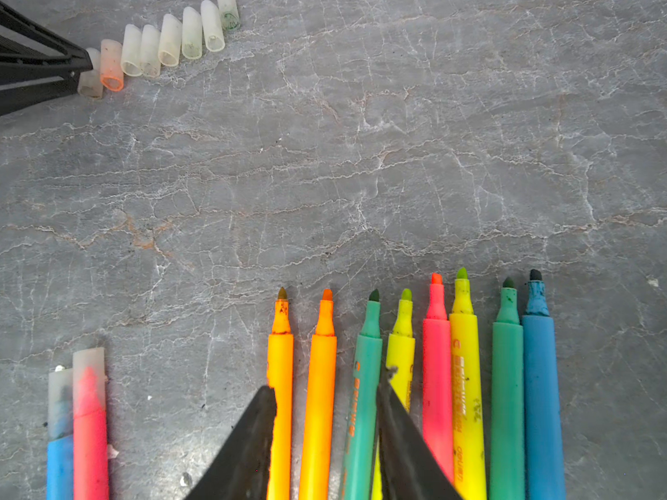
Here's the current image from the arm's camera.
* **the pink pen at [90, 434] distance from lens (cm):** 16.0
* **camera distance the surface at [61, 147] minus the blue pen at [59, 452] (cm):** 5.9
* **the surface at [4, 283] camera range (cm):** 19.5
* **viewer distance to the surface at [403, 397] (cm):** 15.8
